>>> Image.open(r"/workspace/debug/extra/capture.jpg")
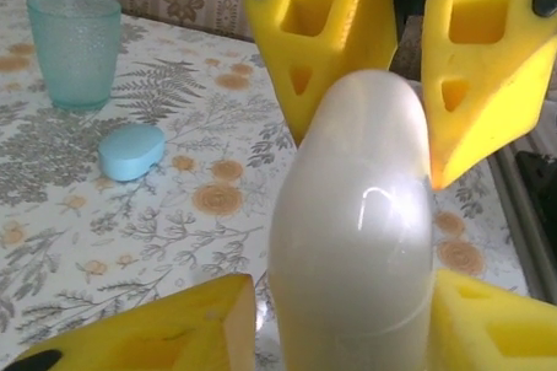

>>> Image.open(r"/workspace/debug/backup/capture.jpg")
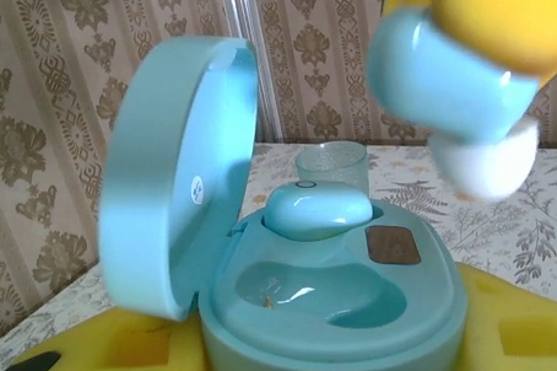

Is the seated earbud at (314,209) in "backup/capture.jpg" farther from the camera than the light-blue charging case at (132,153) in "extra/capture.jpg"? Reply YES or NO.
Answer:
NO
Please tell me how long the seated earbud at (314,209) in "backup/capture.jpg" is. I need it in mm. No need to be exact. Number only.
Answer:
21
